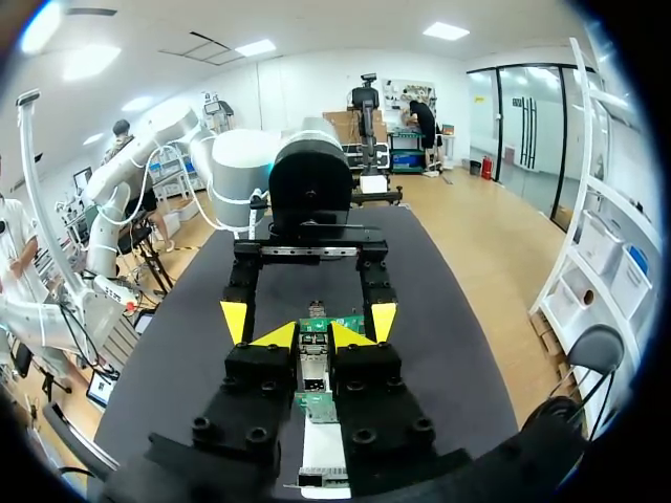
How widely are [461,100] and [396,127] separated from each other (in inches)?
66.45

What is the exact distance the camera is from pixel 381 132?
292.6 centimetres

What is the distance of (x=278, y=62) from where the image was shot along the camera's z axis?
2.93 metres

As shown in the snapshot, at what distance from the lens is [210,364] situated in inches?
11.88

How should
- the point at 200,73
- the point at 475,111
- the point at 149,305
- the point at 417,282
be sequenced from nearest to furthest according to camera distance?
the point at 417,282, the point at 149,305, the point at 200,73, the point at 475,111

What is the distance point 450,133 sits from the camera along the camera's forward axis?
3.44 m

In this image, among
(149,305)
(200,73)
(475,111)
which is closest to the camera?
(149,305)

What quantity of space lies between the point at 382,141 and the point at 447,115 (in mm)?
1888

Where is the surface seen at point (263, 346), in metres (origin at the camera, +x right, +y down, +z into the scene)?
(-0.025, 0.043, 0.085)

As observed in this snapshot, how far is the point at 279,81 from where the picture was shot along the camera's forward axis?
313.7 cm

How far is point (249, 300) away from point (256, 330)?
250mm

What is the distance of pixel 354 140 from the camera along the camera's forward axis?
3250 millimetres

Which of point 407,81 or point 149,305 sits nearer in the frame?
point 149,305

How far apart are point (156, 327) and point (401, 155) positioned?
12.945 feet

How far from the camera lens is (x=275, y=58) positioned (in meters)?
2.88

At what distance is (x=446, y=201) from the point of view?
2.49 meters

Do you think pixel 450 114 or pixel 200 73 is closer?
pixel 200 73

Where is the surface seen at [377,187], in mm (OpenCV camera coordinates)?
(615, -635, 2327)

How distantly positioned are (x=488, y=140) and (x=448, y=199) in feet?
7.30

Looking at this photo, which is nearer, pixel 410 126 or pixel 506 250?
pixel 506 250

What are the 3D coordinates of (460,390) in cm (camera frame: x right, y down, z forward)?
(19.6, 20.6, 21.5)

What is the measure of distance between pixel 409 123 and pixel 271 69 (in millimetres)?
2736

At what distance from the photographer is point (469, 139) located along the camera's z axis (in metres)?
3.54
